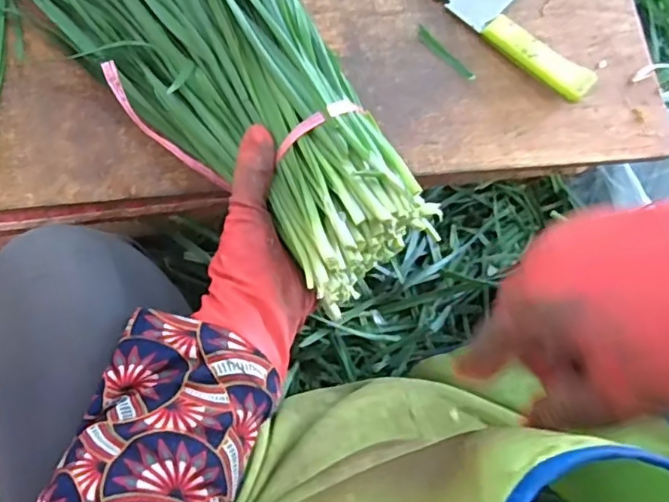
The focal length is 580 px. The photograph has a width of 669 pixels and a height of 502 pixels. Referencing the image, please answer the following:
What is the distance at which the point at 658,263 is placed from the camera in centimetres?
23.6

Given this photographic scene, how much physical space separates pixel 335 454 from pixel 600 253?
25.2cm

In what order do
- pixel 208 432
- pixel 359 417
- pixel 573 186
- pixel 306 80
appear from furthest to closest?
pixel 573 186 > pixel 359 417 > pixel 306 80 > pixel 208 432

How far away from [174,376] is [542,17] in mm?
452

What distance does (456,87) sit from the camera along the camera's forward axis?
50.5 centimetres

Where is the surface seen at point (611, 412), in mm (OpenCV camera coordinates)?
(104, 61, 253)

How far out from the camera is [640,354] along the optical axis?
0.239 m

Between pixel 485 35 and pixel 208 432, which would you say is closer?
pixel 208 432

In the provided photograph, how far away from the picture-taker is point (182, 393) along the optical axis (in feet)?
1.024

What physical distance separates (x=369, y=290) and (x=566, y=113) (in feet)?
0.929

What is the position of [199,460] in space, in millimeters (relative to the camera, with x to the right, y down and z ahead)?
(-72, 107, 299)

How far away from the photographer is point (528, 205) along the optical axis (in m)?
0.862

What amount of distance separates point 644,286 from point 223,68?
0.276m

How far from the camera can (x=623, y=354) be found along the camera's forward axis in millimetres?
242

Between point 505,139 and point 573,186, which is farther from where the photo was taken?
point 573,186

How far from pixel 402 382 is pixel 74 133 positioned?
340 mm

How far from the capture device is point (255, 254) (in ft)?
1.179

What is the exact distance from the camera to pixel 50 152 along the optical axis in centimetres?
42.4

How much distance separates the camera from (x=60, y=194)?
42.4 cm

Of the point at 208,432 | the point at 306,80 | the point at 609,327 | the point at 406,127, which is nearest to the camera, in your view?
the point at 609,327

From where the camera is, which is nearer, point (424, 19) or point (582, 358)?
point (582, 358)

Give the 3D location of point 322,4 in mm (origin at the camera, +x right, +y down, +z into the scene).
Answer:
(-13, -220, 505)

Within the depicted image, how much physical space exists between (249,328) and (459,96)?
282 mm
